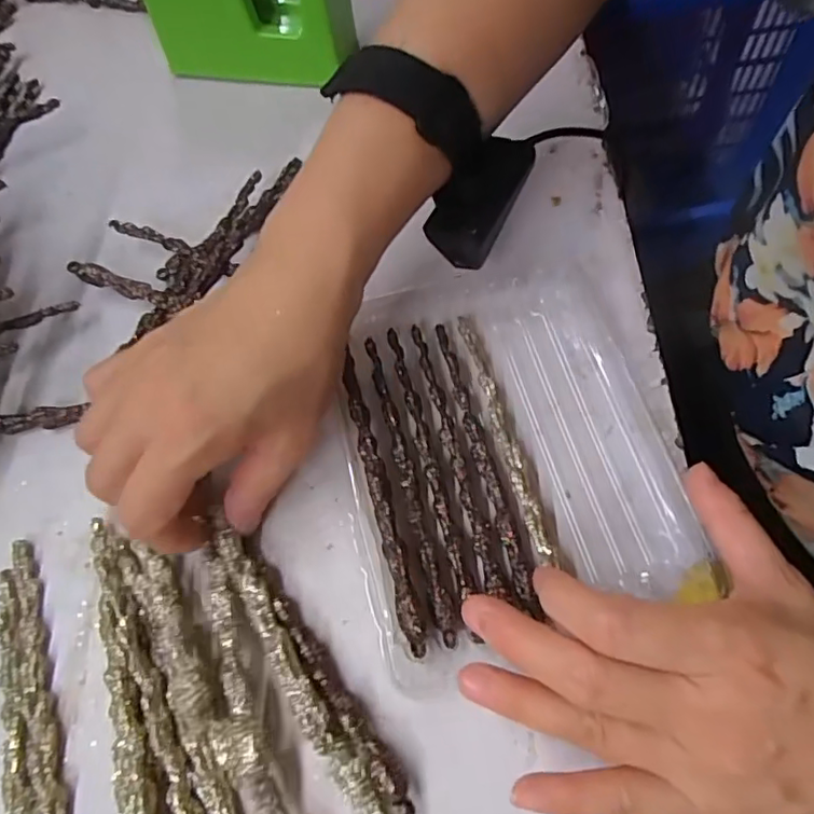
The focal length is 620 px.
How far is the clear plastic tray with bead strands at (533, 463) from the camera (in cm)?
29.7
